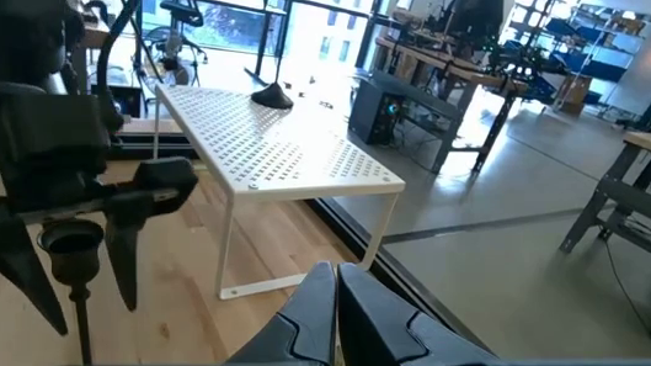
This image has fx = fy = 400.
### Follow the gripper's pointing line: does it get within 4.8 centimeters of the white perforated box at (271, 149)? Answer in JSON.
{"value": false}

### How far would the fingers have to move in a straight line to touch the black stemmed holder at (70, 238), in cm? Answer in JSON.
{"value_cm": 18.7}

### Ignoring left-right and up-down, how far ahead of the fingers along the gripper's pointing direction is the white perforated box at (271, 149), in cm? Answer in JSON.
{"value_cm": 37.0}

